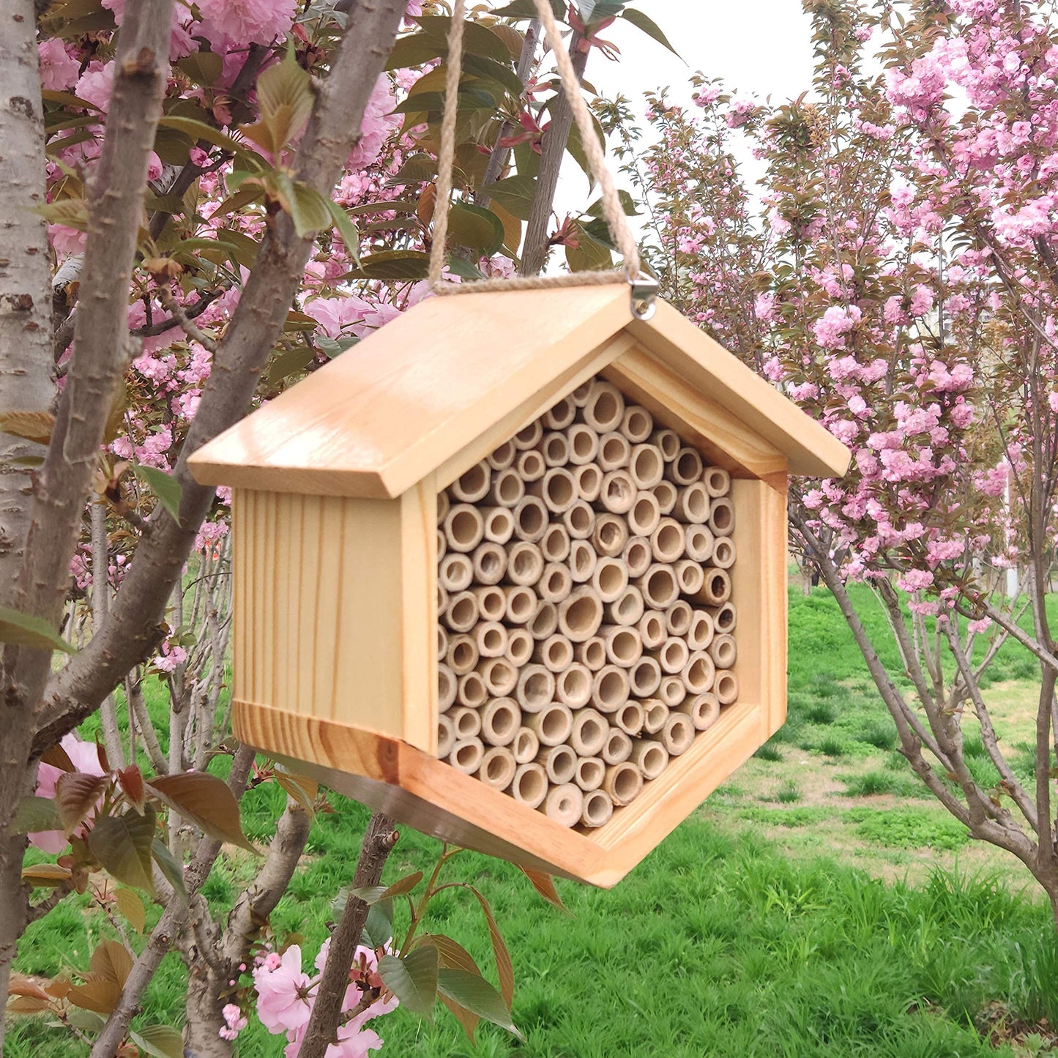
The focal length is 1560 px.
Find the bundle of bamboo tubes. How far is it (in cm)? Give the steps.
Location: (583, 606)
Opposite edges: (554, 819), (615, 387)
Span in the image = √((615 - 554)² + (819 - 387)²) = 436 px
True span ≈ 13.9 cm
Depth = focal length · true span / span in the image = 1560 · 13.9 / 436 = 49.7 cm
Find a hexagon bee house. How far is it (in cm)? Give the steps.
Location: (518, 570)
Opposite edges: (238, 644), (846, 465)
Span in the image = √((846 - 238)² + (644 - 465)²) = 634 px
True span ≈ 19.6 cm
Depth = focal length · true span / span in the image = 1560 · 19.6 / 634 = 48.2 cm
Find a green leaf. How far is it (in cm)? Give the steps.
Location: (475, 996)
Opposite edges: (438, 970), (520, 1034)
Span in the image = √((520 - 438)² + (1034 - 970)²) = 104 px
True span ≈ 3.9 cm
Depth = focal length · true span / span in the image = 1560 · 3.9 / 104 = 58.5 cm
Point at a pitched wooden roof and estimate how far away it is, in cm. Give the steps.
Location: (475, 389)
Opposite edges: (195, 453), (761, 379)
Span in the image = √((761 - 195)² + (453 - 379)²) = 571 px
True span ≈ 16.7 cm
Depth = focal length · true span / span in the image = 1560 · 16.7 / 571 = 45.6 cm
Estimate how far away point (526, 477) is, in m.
0.48
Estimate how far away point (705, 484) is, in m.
0.53
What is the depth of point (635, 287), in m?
0.45
